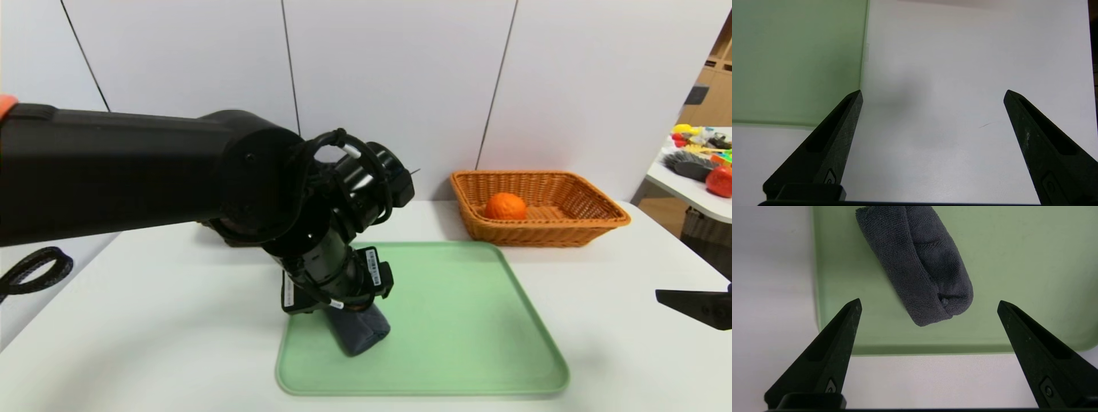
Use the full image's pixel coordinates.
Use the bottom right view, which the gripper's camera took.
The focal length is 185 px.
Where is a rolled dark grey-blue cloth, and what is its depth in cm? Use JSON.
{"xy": [917, 262], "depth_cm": 13.7}
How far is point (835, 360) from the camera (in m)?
0.08
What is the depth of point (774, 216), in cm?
15.7
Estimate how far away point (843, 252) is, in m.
0.18
